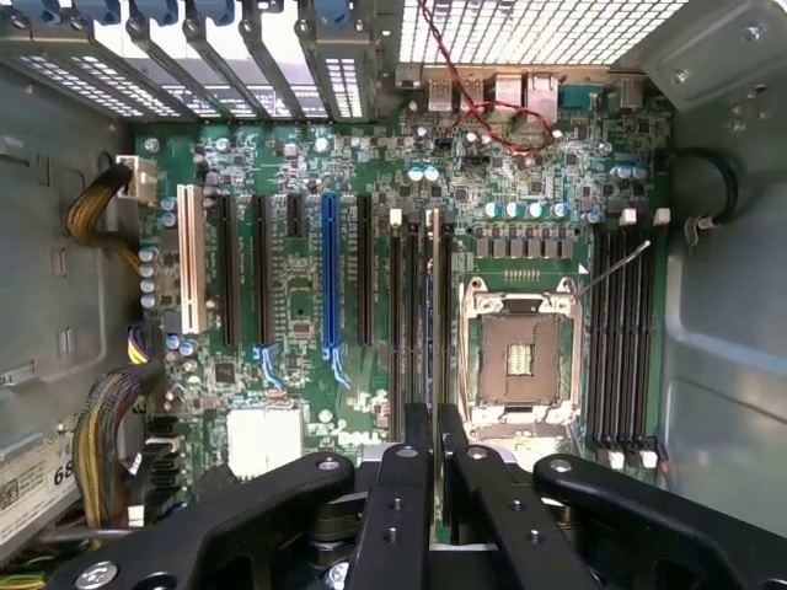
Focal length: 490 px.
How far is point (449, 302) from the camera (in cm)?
29.2
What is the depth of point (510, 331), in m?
0.298
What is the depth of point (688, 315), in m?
0.282
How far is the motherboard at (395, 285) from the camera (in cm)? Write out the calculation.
Actual span ≈ 31.6 cm
Endpoints: (142, 302), (662, 269)
Apparent span = sqrt((662 - 142)^2 + (302 - 269)^2) = 521 px
Depth = focal length * actual span / apparent span = 490 * 31.6 / 521 = 29.7 cm
